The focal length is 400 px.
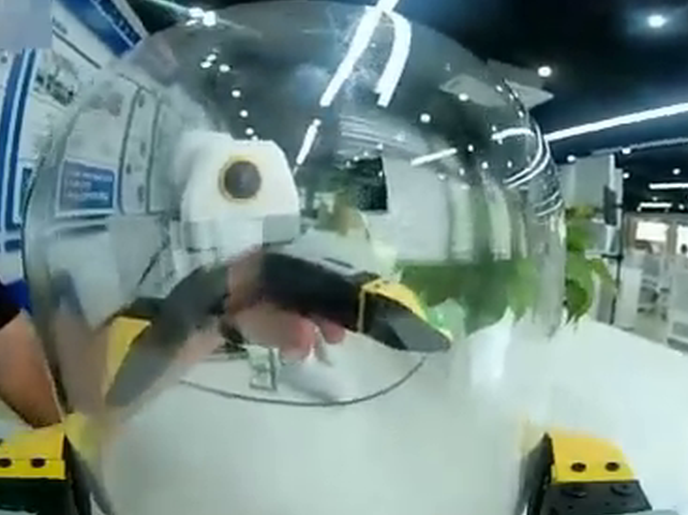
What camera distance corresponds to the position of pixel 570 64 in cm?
294.0

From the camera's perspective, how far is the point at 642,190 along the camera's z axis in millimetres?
4665

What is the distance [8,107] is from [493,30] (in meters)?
3.52

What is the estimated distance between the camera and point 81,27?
1734mm

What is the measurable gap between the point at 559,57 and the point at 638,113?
51.18 inches

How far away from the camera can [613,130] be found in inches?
148.84

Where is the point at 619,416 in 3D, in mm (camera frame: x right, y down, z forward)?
(426, 246, 463)

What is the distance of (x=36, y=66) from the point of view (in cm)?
138.2

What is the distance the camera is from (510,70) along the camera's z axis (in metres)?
3.31

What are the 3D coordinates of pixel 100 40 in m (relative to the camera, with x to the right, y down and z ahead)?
(-1.641, -1.488, 2.032)

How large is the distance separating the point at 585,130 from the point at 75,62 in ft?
16.90

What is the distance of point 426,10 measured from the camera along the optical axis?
2.82 m

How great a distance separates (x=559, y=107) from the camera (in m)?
3.77

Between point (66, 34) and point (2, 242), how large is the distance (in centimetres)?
124.8

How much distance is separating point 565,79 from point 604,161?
1.23m

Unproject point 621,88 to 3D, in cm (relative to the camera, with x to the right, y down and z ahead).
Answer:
(279.4, -159.8, 295.0)

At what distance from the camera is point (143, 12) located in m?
2.63

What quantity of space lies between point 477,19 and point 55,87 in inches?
124.32
